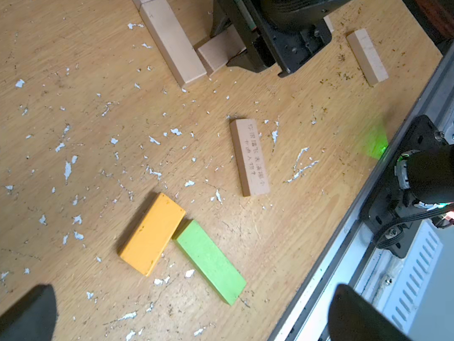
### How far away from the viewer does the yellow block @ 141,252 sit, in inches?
Approximately 9.2 in.

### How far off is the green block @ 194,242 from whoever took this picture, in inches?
It's 9.9 in away.

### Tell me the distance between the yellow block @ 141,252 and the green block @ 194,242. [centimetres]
Looks like 4.8 cm.

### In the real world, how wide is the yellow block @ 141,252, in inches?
It's about 1.1 in across.

